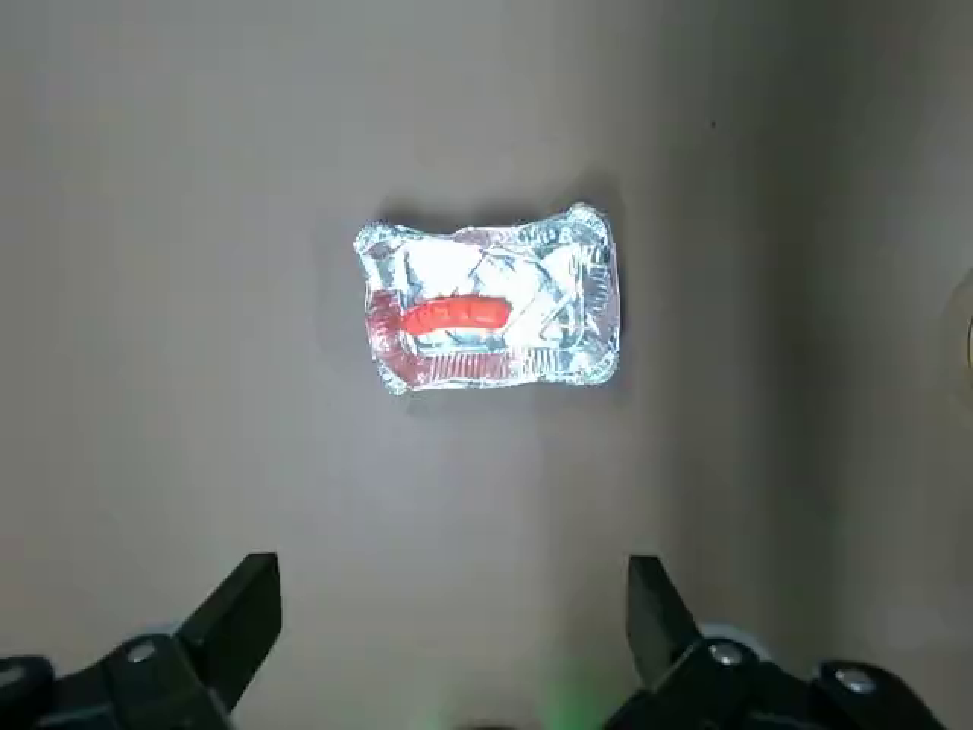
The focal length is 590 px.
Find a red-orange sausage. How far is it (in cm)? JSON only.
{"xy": [467, 311], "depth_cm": 55.6}
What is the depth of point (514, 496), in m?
0.611
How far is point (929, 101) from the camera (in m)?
0.502
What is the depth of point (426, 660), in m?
0.663
